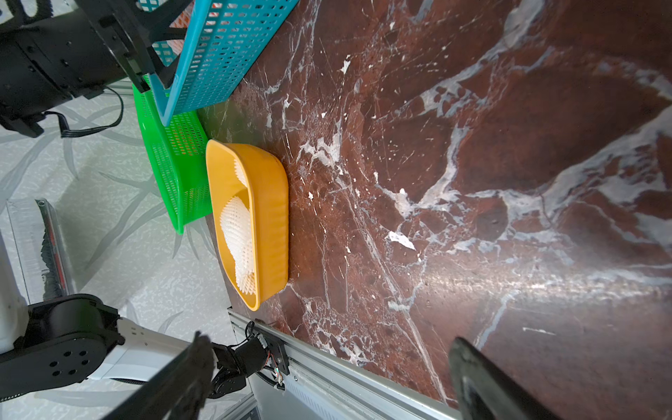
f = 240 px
Q: Which side of the image has the blue perforated plastic basket at pixel (232, 29) in it, left or right?
A: left
Q: With the gripper at the image centre, which of its sides is more likely to bump the blue perforated plastic basket at pixel (232, 29), left or right?
A: left
